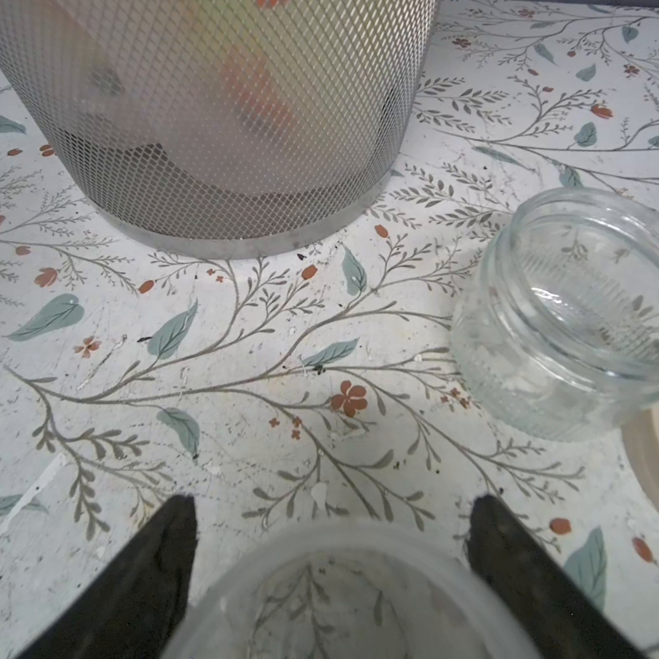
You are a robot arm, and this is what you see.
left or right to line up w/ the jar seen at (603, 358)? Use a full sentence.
With the gripper as reference, the jar seen at (603, 358) sits to the right.
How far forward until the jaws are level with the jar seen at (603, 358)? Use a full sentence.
The approach depth from the fingertips to the jar seen at (603, 358) is about 1.9 in.
